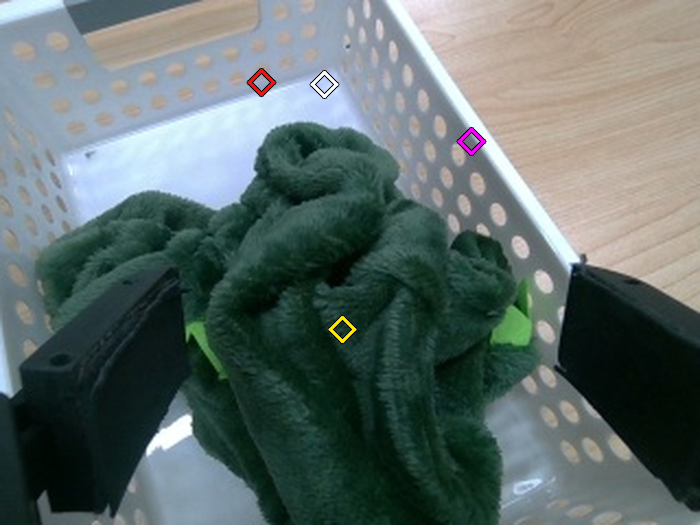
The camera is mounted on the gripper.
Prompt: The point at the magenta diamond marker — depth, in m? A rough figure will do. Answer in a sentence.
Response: Looking through the camera, the point at the magenta diamond marker is about 0.17 m away.

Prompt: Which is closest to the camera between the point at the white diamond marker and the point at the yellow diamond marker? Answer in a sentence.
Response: Between the point at the white diamond marker and the point at the yellow diamond marker, the one closer to the camera is the point at the yellow diamond marker.

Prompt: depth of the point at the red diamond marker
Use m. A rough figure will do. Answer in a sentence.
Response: The z-distance from the camera to the point at the red diamond marker is 0.25 m.

